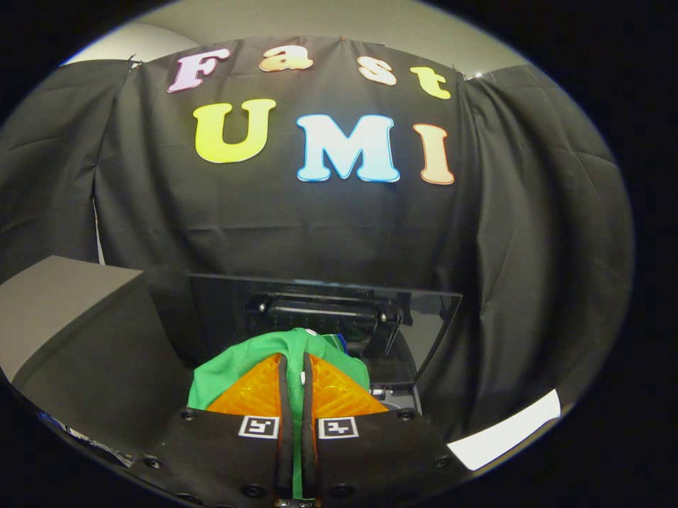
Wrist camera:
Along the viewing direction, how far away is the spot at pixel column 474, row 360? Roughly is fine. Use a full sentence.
Relative to the camera, the spot at pixel column 474, row 360 sits at a depth of 0.71 meters.

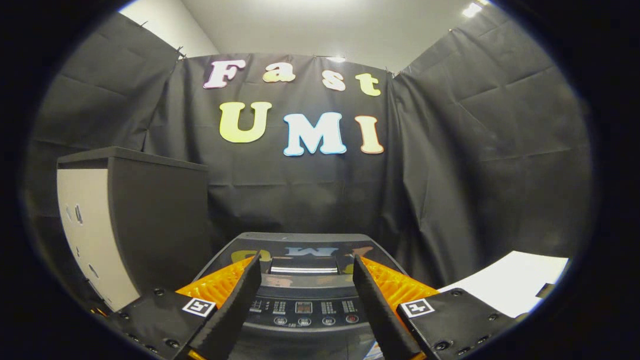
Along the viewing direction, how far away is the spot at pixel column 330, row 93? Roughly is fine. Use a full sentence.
Relative to the camera, the spot at pixel column 330, row 93 sits at a depth of 1.20 meters.

